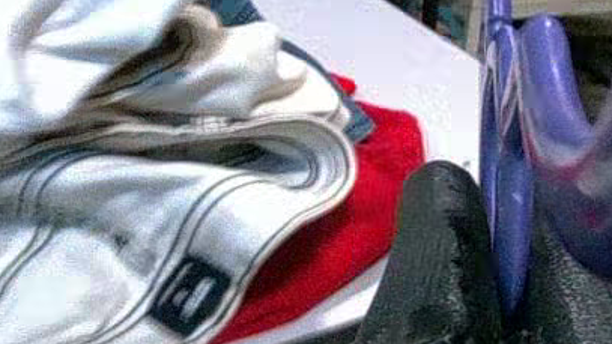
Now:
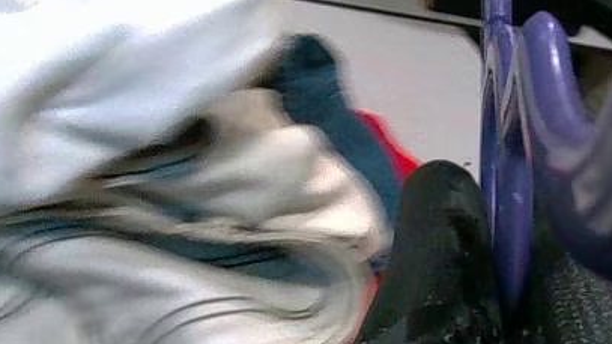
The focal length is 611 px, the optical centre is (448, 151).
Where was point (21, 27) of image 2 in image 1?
out of view
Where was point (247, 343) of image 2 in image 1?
[272, 209]
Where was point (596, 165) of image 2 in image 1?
on the gripper
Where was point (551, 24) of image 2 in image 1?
on the gripper
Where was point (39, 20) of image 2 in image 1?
out of view
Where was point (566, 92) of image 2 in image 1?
on the gripper
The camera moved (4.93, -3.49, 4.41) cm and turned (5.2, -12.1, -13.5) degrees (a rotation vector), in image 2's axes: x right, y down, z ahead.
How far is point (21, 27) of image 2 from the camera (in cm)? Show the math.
In image 1: out of view, so can't triangulate
Depth by eye ≈ 21.1 cm
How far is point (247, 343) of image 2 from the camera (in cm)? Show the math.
In image 1: (272, 209)
Lens distortion: small
With the camera's turn undone = (272, 209) rotated by (-5.2, 12.1, 13.5) degrees = (389, 235)
Shift in x = 389 − 247 = 142 px
Pixels from centre = 389 − 448 = -59 px
Depth = (focal length × move right − pixels from centre × move ahead) ÷ shift = (611 × 4.93 − (-59) × 4.41) ÷ 142 = (3012.23 − (-260.19)) ÷ 142 = 3272.42 ÷ 142 = 23.0 cm
